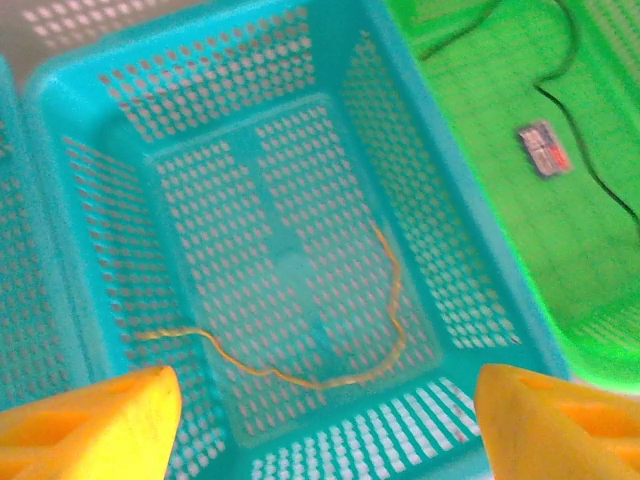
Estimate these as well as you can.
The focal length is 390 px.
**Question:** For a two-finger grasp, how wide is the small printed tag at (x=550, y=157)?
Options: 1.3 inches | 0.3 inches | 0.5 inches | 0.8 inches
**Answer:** 1.3 inches

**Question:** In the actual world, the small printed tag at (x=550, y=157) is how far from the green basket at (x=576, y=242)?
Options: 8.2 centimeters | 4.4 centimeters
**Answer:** 8.2 centimeters

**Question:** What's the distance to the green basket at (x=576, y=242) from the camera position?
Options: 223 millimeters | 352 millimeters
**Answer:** 352 millimeters

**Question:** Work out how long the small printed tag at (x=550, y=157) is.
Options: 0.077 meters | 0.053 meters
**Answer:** 0.053 meters

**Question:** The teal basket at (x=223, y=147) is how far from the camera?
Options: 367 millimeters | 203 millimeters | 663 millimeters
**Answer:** 367 millimeters

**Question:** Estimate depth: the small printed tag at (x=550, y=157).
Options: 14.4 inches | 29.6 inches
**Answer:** 14.4 inches

